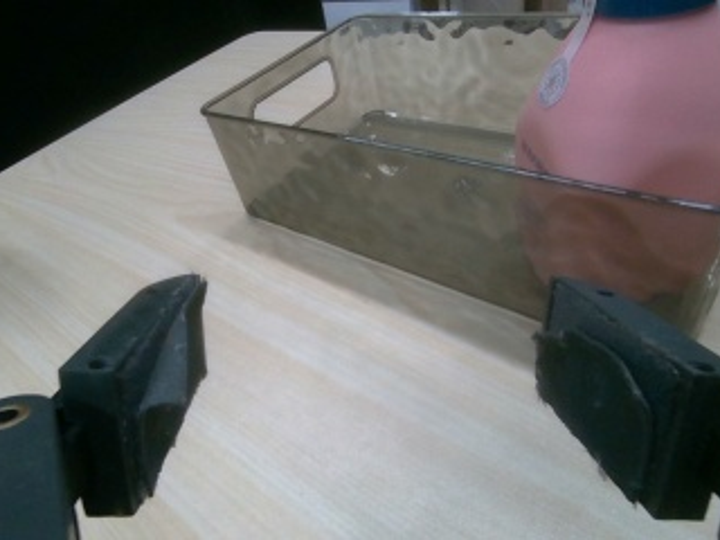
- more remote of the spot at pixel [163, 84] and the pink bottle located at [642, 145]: spot at pixel [163, 84]
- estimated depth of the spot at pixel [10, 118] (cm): 90.0
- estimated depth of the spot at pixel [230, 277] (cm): 28.4
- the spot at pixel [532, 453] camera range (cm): 18.0
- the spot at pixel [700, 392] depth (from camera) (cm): 6.7
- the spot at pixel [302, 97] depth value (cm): 46.2
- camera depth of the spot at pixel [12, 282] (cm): 32.6
